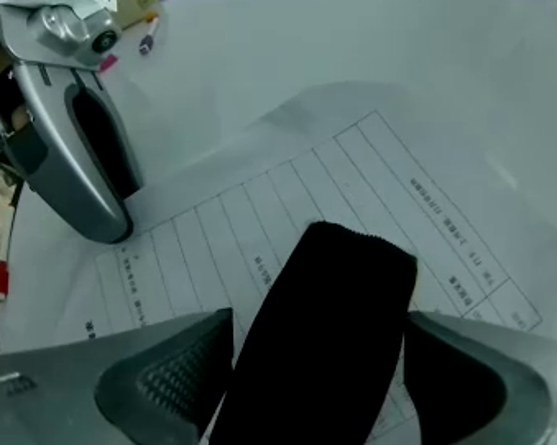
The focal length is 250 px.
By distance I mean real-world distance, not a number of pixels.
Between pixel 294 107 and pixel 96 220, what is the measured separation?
0.143 metres

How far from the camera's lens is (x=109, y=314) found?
0.440 feet

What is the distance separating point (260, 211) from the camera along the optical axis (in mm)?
138

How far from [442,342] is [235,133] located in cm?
16.3

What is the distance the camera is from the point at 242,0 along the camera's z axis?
281mm

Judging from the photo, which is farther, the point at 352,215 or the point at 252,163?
the point at 252,163

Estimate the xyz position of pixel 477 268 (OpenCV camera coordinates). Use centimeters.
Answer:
(9.8, 2.6, 10.1)

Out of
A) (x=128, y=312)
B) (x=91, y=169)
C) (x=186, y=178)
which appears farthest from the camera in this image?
(x=186, y=178)

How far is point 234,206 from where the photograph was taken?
0.143m

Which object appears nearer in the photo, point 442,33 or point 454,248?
point 454,248

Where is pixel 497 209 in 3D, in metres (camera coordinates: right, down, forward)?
(0.121, -0.004, 0.108)

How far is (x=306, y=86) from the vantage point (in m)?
0.170

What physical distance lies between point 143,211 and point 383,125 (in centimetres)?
16.6

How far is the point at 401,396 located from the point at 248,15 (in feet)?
1.284

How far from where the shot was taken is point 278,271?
0.122m

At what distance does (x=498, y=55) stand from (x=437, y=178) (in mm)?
177

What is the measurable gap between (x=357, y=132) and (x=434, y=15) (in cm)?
21.2

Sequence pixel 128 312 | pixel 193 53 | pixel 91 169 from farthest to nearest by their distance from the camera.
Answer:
pixel 193 53
pixel 128 312
pixel 91 169

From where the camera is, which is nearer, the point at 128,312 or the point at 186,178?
the point at 128,312

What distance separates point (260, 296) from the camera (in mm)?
120

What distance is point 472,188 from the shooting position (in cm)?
11.6

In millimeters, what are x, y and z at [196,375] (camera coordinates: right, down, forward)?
(-28, 50, 76)

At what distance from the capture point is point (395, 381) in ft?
0.349
